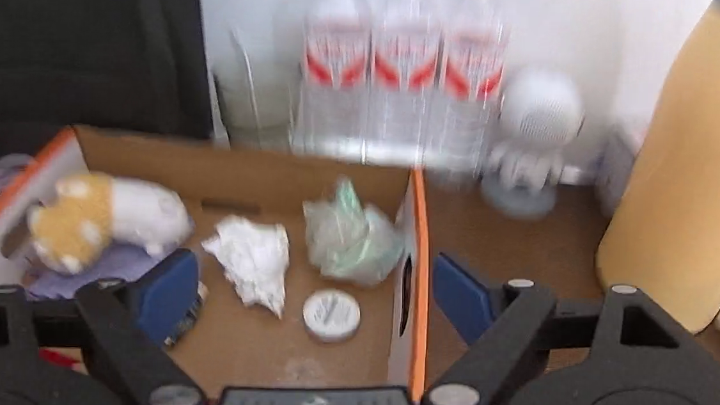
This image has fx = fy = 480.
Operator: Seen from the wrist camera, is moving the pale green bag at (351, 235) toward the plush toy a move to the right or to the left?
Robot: left
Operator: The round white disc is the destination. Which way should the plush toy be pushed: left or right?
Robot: right
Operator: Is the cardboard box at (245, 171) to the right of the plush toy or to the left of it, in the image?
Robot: right
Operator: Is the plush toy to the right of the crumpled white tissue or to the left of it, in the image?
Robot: left
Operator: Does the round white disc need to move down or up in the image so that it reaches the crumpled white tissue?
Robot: up
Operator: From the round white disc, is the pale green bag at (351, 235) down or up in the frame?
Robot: up
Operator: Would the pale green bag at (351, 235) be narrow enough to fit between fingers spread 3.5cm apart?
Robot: no
